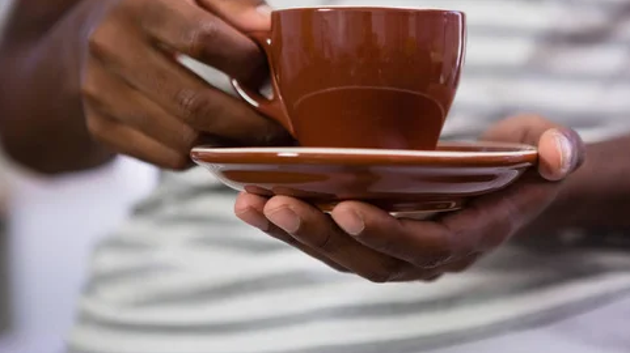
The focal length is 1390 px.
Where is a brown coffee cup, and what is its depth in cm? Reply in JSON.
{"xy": [360, 75], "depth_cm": 65.6}
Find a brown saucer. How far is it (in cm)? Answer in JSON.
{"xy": [372, 174], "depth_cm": 54.0}
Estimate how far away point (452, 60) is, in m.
0.675
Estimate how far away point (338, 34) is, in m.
0.653
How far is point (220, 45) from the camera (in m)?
0.644
